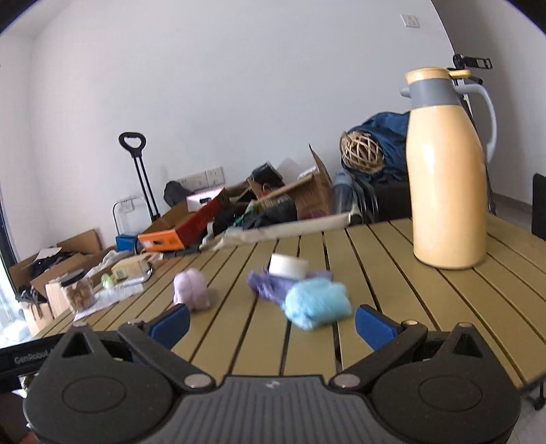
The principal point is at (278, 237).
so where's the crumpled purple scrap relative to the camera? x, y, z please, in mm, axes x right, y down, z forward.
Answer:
[-7, 63, 399]
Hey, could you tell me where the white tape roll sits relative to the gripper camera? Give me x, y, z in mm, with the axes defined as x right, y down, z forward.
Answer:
[22, 30, 388]
